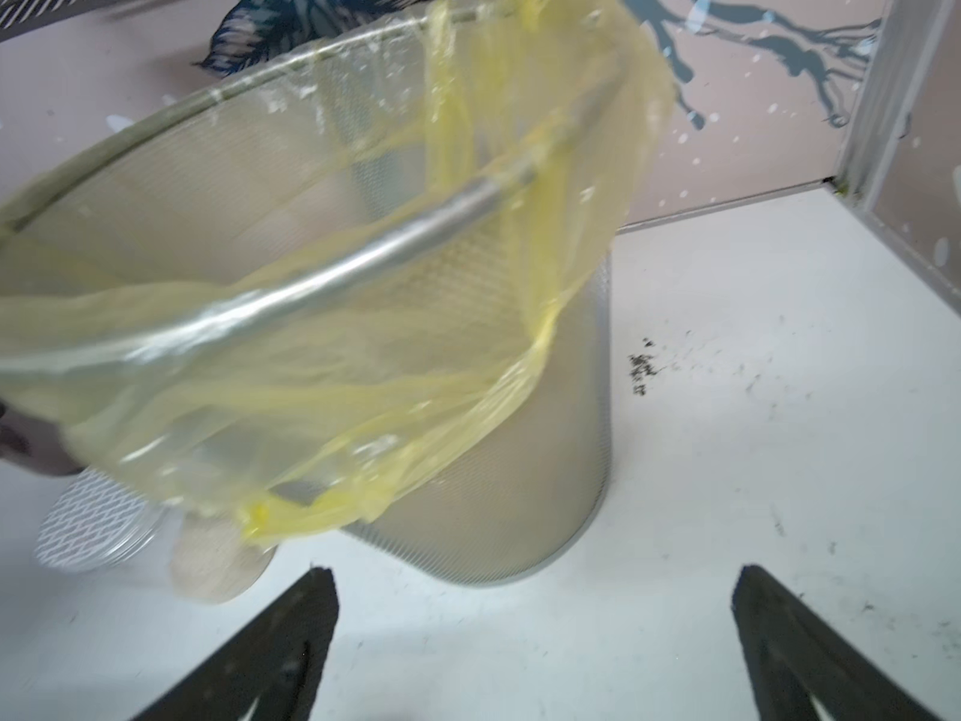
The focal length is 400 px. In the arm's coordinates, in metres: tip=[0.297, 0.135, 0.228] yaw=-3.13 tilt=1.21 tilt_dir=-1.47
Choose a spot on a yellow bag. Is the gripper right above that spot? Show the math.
Yellow bag: at (271, 296)
Where the gripper would land: (617, 687)
Gap right in the image ≈ -0.040 m
Gap up in the image ≈ 0.035 m
Image right, in the arm's axes = (cos(yaw), sin(yaw)) = (cos(-3.13), sin(-3.13)) = (-1.000, -0.012)
Image up, in the arm's axes = (-sin(yaw), cos(yaw)) = (0.012, -1.000)
Move = gap right × image right + gap up × image up = -0.040 × (-1.000, -0.012) + 0.035 × (0.012, -1.000) = (0.040, -0.035) m
New position = tip + move = (0.297, 0.135) + (0.040, -0.035) = (0.337, 0.100) m
Distance to move = √(0.040² + (-0.035)²) = 0.053 m
Lined up (within 0.02 m)? 0.053 ≥ 0.02, so no
